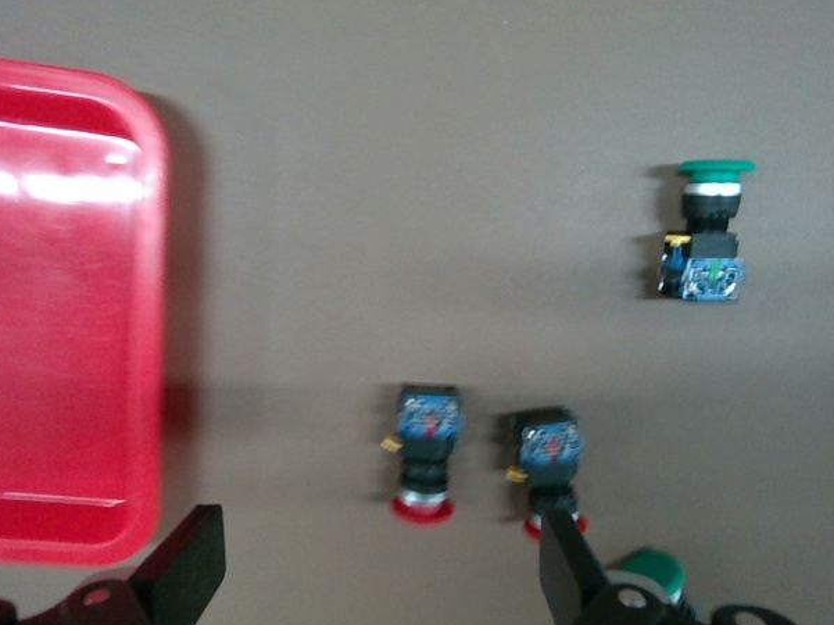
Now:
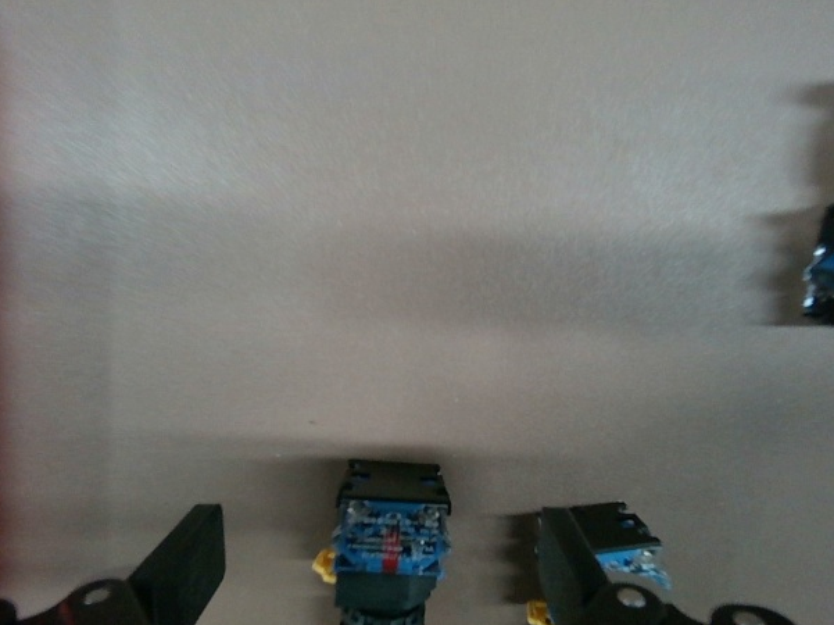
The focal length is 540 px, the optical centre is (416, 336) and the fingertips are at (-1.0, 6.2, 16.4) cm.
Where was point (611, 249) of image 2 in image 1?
[549, 258]
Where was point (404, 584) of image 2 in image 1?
[437, 445]
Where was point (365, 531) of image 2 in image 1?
[416, 413]
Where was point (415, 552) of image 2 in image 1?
[443, 424]
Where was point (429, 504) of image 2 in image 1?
[452, 397]
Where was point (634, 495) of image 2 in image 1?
[569, 400]
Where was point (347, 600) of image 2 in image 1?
[405, 454]
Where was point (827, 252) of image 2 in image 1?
[667, 257]
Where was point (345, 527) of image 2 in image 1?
[405, 411]
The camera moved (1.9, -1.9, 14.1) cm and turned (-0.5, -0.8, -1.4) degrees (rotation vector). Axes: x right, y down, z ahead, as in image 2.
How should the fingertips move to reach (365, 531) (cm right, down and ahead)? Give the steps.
In image 1: (416, 413)
Lens distortion: small
With the camera's turn undone = (416, 413) rotated by (0.5, 0.8, 1.4) degrees = (422, 408)
Parallax in y = 408 - 531 = -123 px
Pixels from centre = 408 - 336 = 72 px
Depth = (focal length * move down - pixels from centre * move ahead) / parallax = (540 * (-1.9) - 72 * 14.1) / (-123) = (-1026 - 1015.2) / (-123) = -2041.2 / (-123) = 16.6 cm
Right of the camera = (x - centre x) * depth / focal length = (365 - 416) * 16.6 / 540 = -1.6 cm
Down from the camera = (y - centre y) * depth / focal length = (531 - 336) * 16.6 / 540 = 6.0 cm
Offset = (right, down, depth) - fingertips = (-1.6, 6.0, 16.6) - (-1.0, 6.2, 16.4) = (-0.6, -0.2, 0.2) cm
If I closed now, would that point be between the fingertips? yes
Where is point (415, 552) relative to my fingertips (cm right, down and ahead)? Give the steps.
In image 1: (443, 424)
Lens distortion: small
With the camera's turn undone = (443, 424) rotated by (0.5, 0.8, 1.4) degrees = (448, 420)
Parallax in y = 420 - 552 = -132 px
Pixels from centre = 420 - 336 = 84 px
Depth = (focal length * move down - pixels from centre * move ahead) / parallax = (540 * (-1.9) - 84 * 14.1) / (-132) = (-1026 - 1184.4) / (-132) = -2210.4 / (-132) = 16.7 cm
Right of the camera = (x - centre x) * depth / focal length = (415 - 416) * 16.7 / 540 = 0.0 cm
Down from the camera = (y - centre y) * depth / focal length = (552 - 336) * 16.7 / 540 = 6.7 cm
Offset = (right, down, depth) - fingertips = (0.0, 6.7, 16.7) - (-1.0, 6.2, 16.4) = (1.0, 0.5, 0.3) cm
If I closed now, would that point be between the fingertips? yes
